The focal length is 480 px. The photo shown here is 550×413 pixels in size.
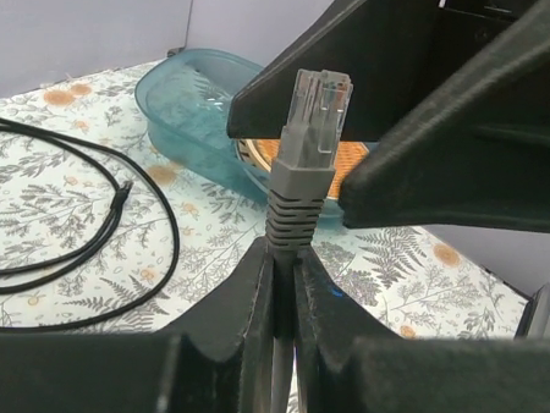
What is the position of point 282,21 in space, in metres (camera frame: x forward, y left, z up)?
(0.774, -0.013, 0.302)

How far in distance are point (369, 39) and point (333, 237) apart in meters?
0.50

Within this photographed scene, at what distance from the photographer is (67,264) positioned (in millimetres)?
480

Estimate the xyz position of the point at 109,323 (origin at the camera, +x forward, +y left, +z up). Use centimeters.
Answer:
(45.4, 15.5, -10.9)

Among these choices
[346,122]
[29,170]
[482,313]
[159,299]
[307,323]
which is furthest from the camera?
[482,313]

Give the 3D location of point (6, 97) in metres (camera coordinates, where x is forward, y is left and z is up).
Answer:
(0.675, 0.377, 0.154)

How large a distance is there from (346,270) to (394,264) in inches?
3.01

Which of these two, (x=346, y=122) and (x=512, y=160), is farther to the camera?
(x=346, y=122)

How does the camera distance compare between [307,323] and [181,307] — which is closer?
[307,323]

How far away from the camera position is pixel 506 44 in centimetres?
10.5

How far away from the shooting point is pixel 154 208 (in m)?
0.58

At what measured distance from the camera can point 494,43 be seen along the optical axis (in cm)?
10.7

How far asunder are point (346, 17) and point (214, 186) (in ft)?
1.68

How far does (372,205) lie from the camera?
0.335 ft

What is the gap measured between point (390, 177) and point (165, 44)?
2.785 ft

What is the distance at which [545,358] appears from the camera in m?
0.03

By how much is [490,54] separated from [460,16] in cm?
6.1

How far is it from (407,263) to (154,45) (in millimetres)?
573

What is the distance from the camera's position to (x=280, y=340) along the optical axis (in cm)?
12.4

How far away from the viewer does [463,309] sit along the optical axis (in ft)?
1.99

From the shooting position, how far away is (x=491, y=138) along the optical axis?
11.0 centimetres

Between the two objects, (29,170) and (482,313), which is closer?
(29,170)

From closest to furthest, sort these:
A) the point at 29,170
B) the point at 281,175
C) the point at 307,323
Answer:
the point at 307,323
the point at 281,175
the point at 29,170
